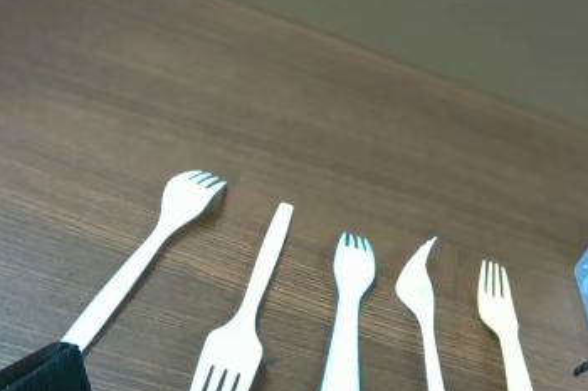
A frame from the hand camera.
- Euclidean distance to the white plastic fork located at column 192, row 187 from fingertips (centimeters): 26.0
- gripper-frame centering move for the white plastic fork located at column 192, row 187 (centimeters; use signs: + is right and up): (-9.6, -8.1)
